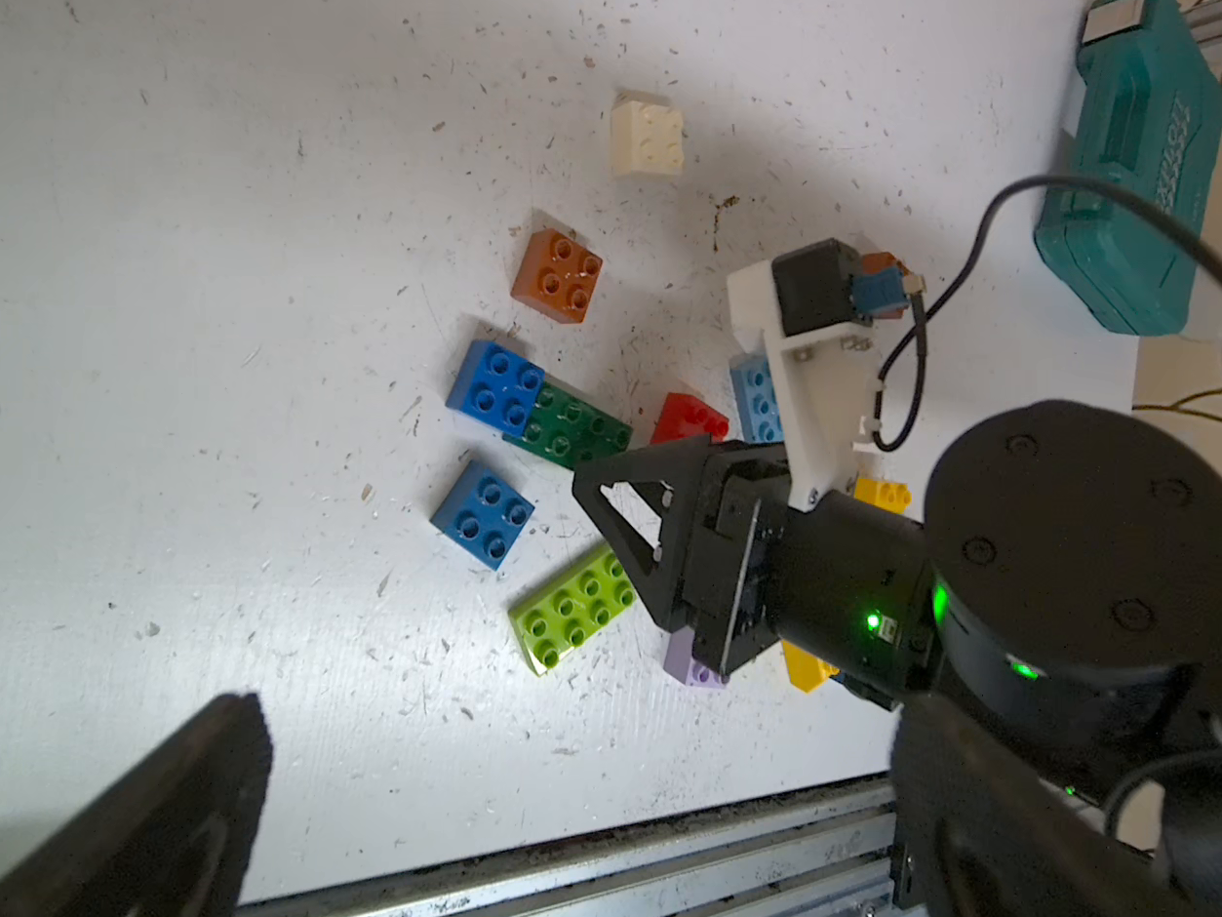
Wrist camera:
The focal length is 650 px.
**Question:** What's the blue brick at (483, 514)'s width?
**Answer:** 0.036m

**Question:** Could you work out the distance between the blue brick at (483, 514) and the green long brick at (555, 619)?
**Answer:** 0.066m

